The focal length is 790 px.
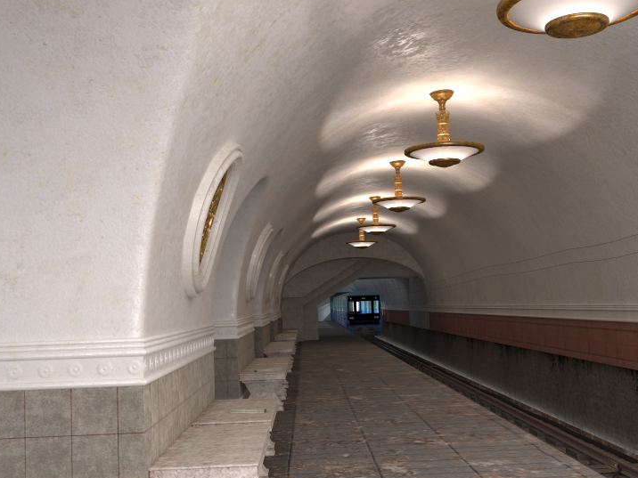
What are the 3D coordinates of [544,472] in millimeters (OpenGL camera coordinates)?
(1778, -1838, -6129)

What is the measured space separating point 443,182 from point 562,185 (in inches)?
175

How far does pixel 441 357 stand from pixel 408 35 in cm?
2166

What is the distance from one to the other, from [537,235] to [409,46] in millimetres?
7618

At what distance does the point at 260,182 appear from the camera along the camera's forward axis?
929 cm

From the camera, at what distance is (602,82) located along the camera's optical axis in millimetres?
8398

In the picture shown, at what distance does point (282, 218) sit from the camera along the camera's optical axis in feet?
44.7

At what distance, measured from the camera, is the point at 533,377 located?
1657cm

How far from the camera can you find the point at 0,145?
4214mm

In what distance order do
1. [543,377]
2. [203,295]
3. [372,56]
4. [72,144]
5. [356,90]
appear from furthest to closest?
[543,377]
[356,90]
[372,56]
[203,295]
[72,144]

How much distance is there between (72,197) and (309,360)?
15.6m

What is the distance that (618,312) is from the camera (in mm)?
11629

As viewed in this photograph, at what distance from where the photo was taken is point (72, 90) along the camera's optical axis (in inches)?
159

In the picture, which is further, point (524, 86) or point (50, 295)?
point (524, 86)

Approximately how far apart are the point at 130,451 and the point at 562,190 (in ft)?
30.5

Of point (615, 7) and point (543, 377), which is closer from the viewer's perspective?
point (615, 7)

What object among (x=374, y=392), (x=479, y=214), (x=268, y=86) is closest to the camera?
(x=268, y=86)

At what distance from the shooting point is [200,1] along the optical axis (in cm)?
366

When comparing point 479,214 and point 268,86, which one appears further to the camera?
point 479,214

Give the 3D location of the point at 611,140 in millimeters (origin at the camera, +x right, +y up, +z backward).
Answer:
(3563, 1204, -9535)

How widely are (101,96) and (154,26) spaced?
53 cm

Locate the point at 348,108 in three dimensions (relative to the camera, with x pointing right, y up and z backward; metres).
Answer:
(0.36, 1.55, -9.38)

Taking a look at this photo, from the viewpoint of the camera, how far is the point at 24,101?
408cm
